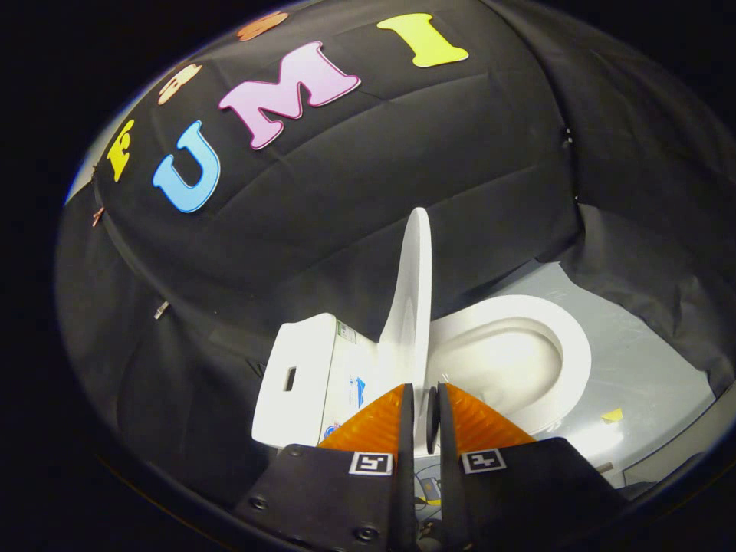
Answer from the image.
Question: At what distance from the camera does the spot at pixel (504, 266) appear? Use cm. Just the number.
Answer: 83.1

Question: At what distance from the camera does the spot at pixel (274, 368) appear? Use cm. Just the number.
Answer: 51.3

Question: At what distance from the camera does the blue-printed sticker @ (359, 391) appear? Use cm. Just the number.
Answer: 47.6

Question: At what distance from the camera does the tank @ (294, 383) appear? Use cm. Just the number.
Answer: 44.5

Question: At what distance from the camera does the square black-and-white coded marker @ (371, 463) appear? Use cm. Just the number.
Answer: 6.0

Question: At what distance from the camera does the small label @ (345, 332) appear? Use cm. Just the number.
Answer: 55.9

